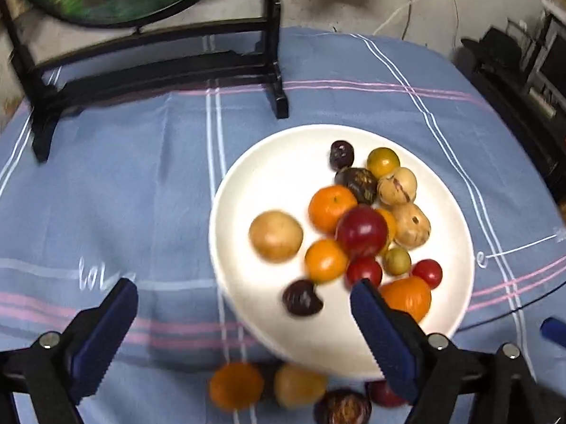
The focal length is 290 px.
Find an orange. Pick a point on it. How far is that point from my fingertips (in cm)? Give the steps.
Where the fingertips would meet: pixel (242, 276), depth ≈ 13.1 cm
Orange: pixel (331, 202), depth ≈ 24.0 cm
Ahead = object depth − fingertip depth = 24.0 − 13.1 = 10.9 cm
Right of the fingertips ≈ 7.6 cm
Down from the fingertips ≈ -3.3 cm
Total distance = √(ahead² + right² + down²) = √(10.9² + 7.6² + (-3.3)²) = 13.7 cm
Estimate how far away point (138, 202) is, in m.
0.286
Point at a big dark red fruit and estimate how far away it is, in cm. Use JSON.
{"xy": [362, 230], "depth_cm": 19.5}
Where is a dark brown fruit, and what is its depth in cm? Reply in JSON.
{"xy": [341, 414], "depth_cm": 16.0}
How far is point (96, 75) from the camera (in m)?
0.339
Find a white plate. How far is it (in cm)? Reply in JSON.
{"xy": [286, 168], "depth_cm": 29.5}
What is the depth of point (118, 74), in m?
0.346
